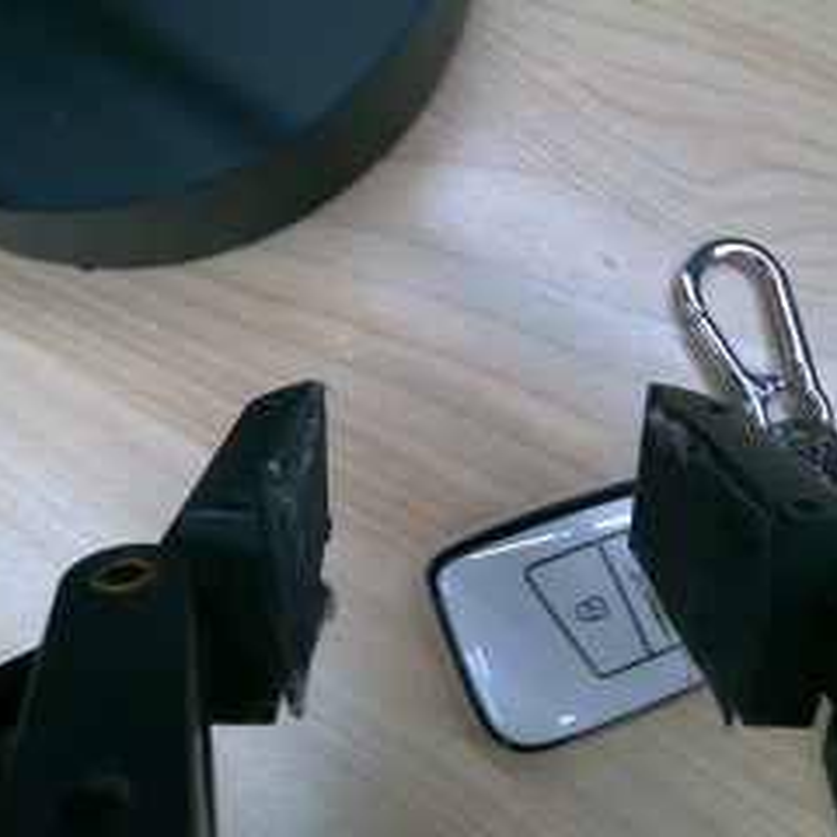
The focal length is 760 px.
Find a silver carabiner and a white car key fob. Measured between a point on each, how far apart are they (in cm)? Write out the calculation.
Silver carabiner: at (737, 322), depth ≈ 15.5 cm
White car key fob: at (545, 636), depth ≈ 13.5 cm
Gap across the image ≈ 7.2 cm
Depth gap = 15.5 − 13.5 = 2.0 cm
Straight-line distance = √(gap across the image² + depth gap²) = √(7.2² + 2.0²) = 7.5 cm
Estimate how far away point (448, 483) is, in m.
0.152
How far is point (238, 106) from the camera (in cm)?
16.2
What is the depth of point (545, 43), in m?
0.165
